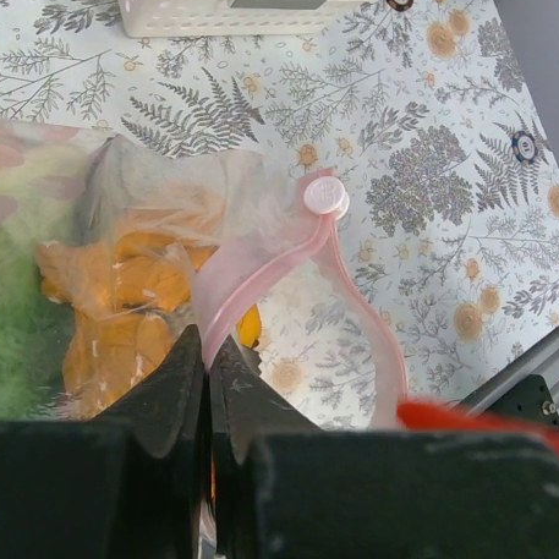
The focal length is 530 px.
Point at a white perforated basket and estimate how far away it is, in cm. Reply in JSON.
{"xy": [177, 3], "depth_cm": 36.4}
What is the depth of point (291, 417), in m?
0.09
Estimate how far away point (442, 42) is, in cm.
56.7
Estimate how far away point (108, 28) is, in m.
0.41
